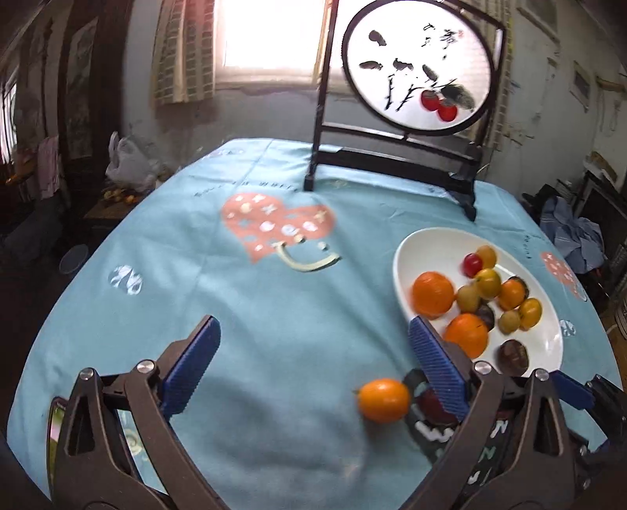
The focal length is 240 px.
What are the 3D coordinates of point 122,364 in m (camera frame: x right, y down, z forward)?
(-0.166, 0.101, 0.142)

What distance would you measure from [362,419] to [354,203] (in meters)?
0.307

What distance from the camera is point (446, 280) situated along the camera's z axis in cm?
20.7

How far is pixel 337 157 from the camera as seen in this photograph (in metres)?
0.446

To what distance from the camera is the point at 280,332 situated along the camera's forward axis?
0.654 feet

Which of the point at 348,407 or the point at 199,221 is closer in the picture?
the point at 348,407

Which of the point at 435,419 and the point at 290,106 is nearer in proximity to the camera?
the point at 435,419

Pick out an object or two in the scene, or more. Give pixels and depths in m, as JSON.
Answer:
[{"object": "worktop", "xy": [255, 314], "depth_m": 0.209}]

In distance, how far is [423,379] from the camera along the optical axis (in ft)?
0.560

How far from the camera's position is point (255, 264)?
255mm

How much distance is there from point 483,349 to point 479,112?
420mm

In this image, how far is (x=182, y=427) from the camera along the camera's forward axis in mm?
121

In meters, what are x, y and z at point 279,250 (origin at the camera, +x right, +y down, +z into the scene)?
(-0.039, 0.002, 0.277)

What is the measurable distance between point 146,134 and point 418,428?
5.060ft

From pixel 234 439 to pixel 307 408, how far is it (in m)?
0.060

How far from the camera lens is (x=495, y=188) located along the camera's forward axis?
58.1 cm

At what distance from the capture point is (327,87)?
36.3 centimetres

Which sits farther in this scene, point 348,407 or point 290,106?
point 290,106
